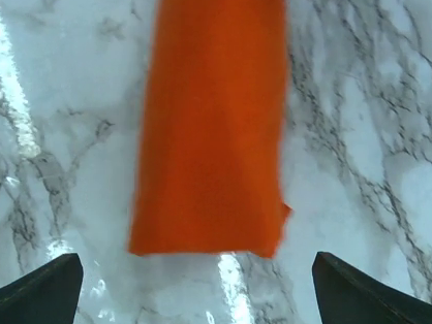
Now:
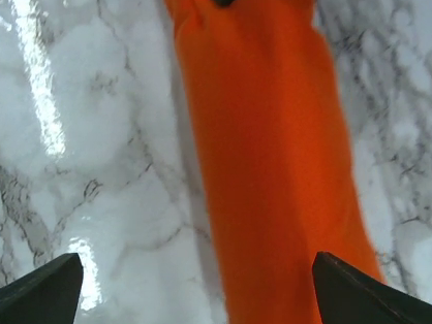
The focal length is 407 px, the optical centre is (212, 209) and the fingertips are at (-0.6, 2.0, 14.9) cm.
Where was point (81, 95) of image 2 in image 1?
[90, 39]
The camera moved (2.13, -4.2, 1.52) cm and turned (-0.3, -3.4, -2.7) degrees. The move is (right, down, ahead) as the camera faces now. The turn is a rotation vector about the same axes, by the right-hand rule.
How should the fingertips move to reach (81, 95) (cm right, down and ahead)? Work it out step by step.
In image 1: (90, 39)
Lens distortion: small
With the camera's turn undone = (90, 39) rotated by (0.3, 3.4, 2.7) degrees = (124, 34)
Shift in y = 34 - 95 = -61 px
Pixels from centre = 34 - 209 = -175 px
Depth = (focal length * move down - pixels from centre * move ahead) / shift = (407 * (-4.2) - (-175) * 1.52) / (-61) = (-1709.4 - (-266)) / (-61) = -1443.4 / (-61) = 23.7 cm
Right of the camera = (x - centre x) * depth / focal length = (81 - 212) * 23.7 / 407 = -7.6 cm
Down from the camera = (y - centre y) * depth / focal length = (95 - 209) * 23.7 / 407 = -6.6 cm
From the fingertips = (right, down, depth) - fingertips = (-7.6, -6.6, 23.7) - (-0.6, 2.0, 14.9) = (-7.0, -8.6, 8.8) cm
Between the fingers? no
